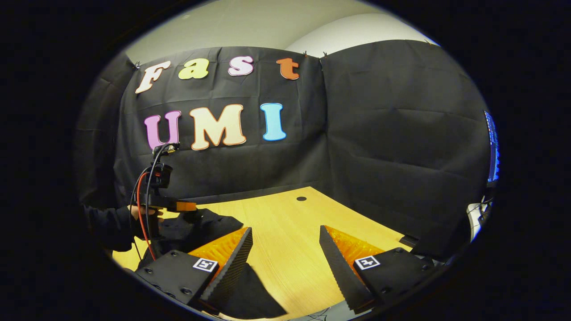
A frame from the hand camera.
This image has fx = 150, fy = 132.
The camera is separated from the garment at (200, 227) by 0.480 m.
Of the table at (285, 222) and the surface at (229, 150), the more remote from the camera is the surface at (229, 150).
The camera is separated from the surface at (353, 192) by 1.027 m.
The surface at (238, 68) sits 0.777 m from the camera.
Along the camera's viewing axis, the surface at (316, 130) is 1.097 m out.
